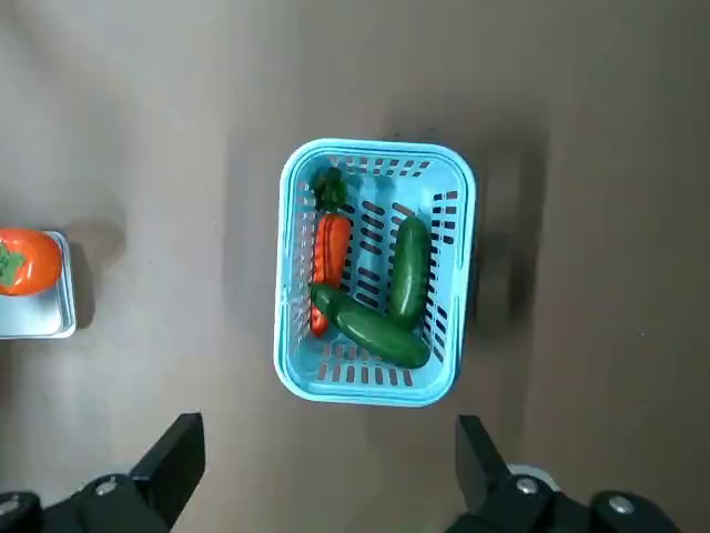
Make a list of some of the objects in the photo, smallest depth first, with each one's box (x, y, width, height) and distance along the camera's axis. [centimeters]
- orange persimmon: [0, 229, 62, 67], 51.0 cm
- green cucumber: [311, 284, 118, 85], 52.1 cm
- orange carrot: [311, 213, 40, 123], 55.0 cm
- green cucumber: [388, 217, 42, 113], 55.3 cm
- blue plastic basket: [274, 139, 202, 267], 57.8 cm
- silver metal tray: [0, 231, 77, 109], 58.0 cm

